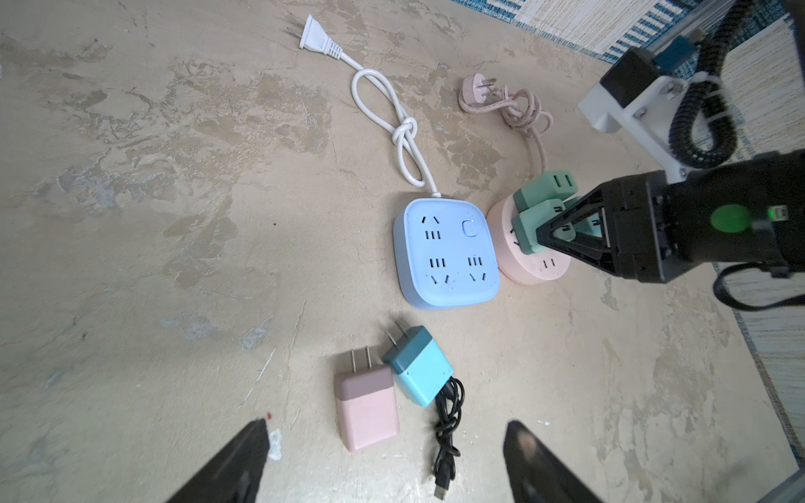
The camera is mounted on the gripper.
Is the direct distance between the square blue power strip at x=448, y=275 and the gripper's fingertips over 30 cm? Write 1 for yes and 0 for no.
0
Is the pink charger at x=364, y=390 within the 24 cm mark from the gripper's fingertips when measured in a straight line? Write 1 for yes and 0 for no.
1
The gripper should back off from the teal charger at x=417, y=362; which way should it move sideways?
left
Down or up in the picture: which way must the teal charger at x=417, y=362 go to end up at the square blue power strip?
up
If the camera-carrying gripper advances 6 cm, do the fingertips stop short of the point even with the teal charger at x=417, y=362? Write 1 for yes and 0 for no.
1
